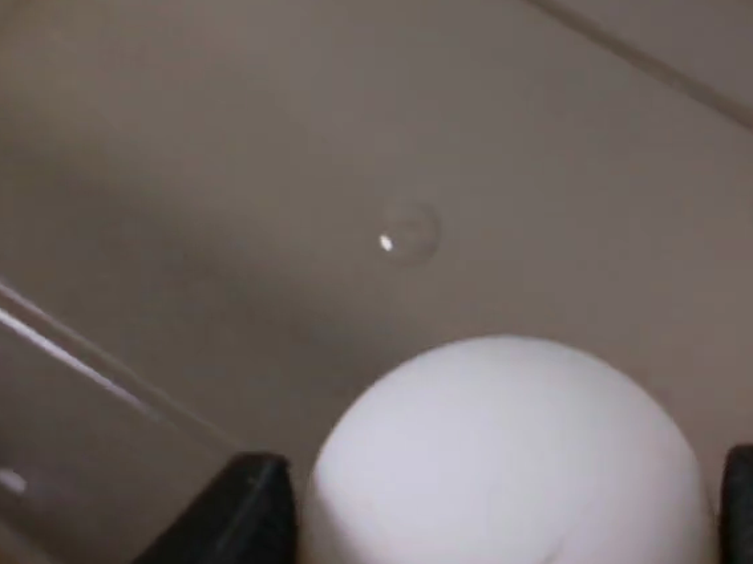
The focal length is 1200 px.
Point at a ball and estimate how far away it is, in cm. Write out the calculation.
Pixel: (506, 536)
Opposite edges: (303, 510), (711, 510)
Apparent span = 711 - 303 = 408 px
Actual span ≈ 3.7 cm
Distance from the camera = focal length · actual span / apparent span = 1200 · 3.7 / 408 = 10.9 cm
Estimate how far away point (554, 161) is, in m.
0.226
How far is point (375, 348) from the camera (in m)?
0.214
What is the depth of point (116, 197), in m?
0.224
